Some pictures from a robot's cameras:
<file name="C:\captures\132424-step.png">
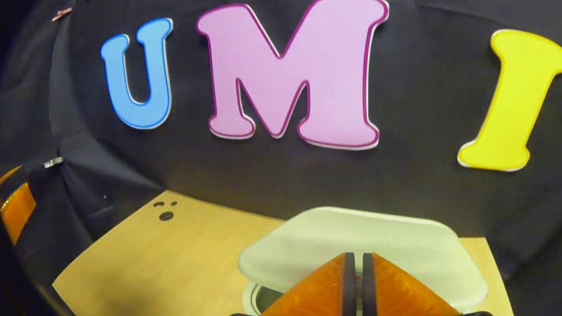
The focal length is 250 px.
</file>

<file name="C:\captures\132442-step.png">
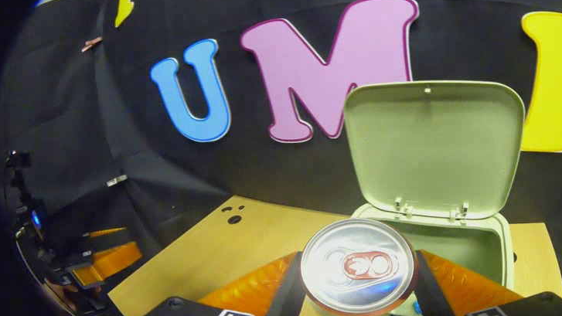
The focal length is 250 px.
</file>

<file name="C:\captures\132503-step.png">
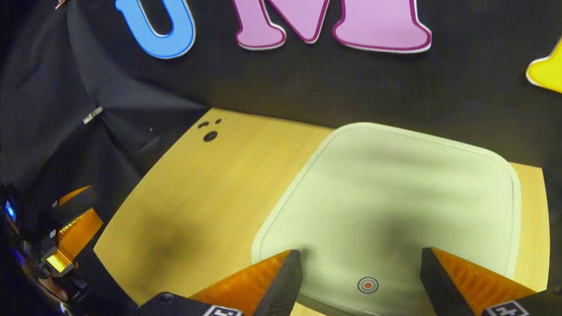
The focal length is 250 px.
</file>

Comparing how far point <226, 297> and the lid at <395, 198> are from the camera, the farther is the lid at <395, 198>.
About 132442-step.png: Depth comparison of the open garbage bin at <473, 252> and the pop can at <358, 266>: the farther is the open garbage bin.
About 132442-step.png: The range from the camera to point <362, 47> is thirty-five centimetres.
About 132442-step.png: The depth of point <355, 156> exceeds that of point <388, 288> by nineteen centimetres.
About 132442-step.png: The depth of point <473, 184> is twenty-one centimetres.
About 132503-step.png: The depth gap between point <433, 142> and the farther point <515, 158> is sixteen centimetres.
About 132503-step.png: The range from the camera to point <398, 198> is nineteen centimetres.
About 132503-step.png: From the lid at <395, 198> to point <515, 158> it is forty-five centimetres.
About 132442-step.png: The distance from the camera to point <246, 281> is eleven centimetres.
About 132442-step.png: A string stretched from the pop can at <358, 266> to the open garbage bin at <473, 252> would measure twenty-nine centimetres.
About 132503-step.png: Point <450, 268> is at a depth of ten centimetres.
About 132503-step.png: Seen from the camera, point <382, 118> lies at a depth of forty-nine centimetres.
